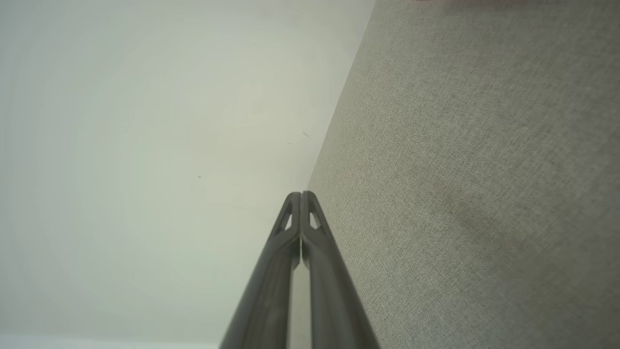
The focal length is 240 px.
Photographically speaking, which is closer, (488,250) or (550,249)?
(550,249)

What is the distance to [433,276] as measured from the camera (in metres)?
0.161

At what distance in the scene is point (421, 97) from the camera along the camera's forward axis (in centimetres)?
20.8

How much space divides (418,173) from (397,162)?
1.28 inches

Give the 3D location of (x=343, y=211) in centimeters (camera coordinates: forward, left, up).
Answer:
(30.4, -4.1, -2.3)

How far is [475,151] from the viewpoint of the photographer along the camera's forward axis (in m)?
0.150

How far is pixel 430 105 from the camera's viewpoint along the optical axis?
19.6 cm

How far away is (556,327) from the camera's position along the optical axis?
0.099 meters

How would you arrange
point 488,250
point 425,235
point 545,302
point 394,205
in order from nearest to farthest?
point 545,302, point 488,250, point 425,235, point 394,205

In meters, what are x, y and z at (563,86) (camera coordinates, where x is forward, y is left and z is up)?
(0.111, -0.125, 0.053)

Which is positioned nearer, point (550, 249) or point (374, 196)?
point (550, 249)

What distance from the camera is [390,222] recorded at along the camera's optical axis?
0.214 m

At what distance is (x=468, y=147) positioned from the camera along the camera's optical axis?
15.5 centimetres

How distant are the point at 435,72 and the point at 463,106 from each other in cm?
5.2

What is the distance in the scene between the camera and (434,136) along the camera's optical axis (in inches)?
7.29

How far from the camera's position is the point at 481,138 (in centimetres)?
14.8

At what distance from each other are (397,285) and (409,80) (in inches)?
7.47

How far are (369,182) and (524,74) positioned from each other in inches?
5.99

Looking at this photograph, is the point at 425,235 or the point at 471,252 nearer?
the point at 471,252

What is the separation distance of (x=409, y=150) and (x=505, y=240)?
10.7 cm

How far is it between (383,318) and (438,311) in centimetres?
5.5

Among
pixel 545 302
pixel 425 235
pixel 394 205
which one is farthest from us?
pixel 394 205

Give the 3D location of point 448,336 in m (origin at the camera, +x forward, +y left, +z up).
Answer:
(0.143, -0.084, -0.087)
